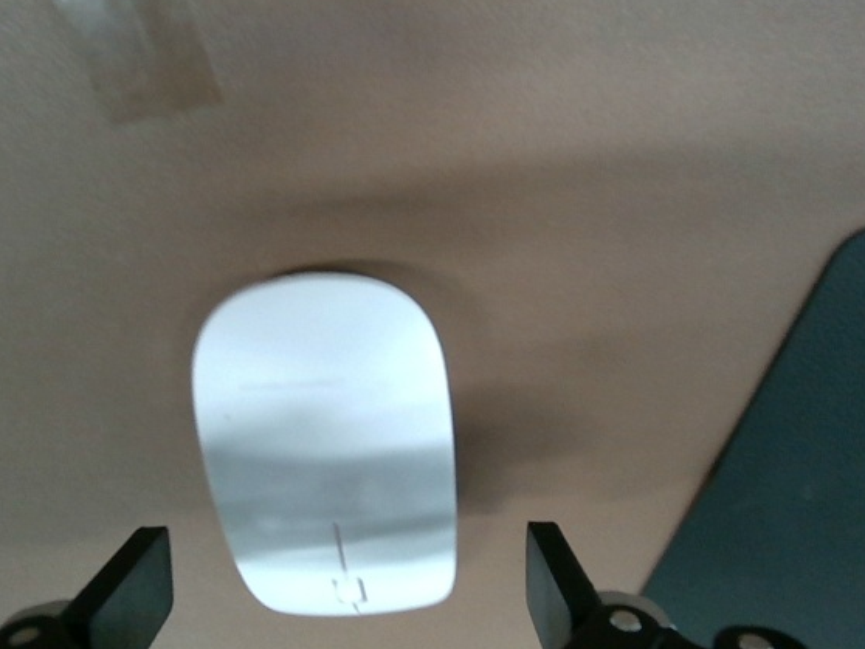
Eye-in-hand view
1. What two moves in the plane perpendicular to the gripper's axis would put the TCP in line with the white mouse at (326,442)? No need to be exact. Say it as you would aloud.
left zero centimetres, up three centimetres
